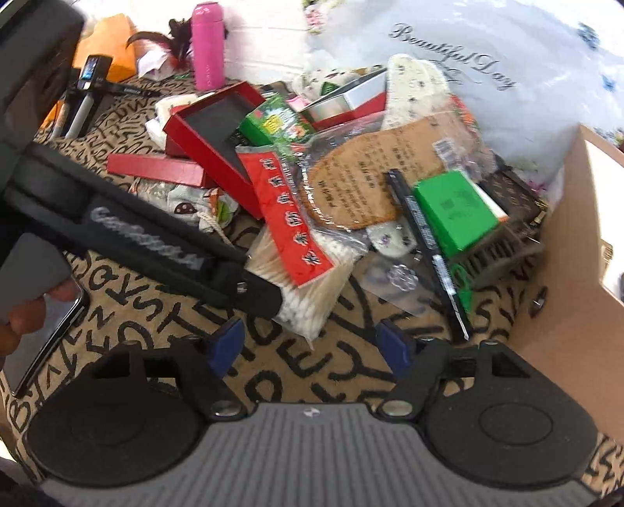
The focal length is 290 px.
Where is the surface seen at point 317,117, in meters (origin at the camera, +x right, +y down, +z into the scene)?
(0.001, -0.138, 0.261)

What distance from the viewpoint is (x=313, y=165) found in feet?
0.747

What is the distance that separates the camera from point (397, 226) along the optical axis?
9.19 inches

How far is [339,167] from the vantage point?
0.751 feet

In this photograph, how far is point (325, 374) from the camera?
18.0 cm

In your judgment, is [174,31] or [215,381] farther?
[174,31]

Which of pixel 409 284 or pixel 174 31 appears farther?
pixel 174 31

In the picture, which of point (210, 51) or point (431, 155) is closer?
point (431, 155)

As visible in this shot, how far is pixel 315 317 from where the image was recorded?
19.0 cm

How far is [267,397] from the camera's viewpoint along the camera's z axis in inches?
6.67

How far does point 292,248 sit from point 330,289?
0.040 meters

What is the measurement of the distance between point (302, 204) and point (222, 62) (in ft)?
1.527

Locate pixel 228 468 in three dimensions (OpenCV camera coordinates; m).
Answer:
(-0.015, 0.036, 0.039)

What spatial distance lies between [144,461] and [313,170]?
22.1 centimetres

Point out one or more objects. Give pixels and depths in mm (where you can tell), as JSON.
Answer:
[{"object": "white plastic bag", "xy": [487, 78], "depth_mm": 245}, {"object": "pink bottle", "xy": [208, 45], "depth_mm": 418}, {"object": "orange bag", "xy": [107, 43]}, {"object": "phone", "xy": [51, 335]}]

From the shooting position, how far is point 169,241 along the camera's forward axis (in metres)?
0.098

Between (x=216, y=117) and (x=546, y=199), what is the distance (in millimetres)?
364

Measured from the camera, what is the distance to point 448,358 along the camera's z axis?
79 mm
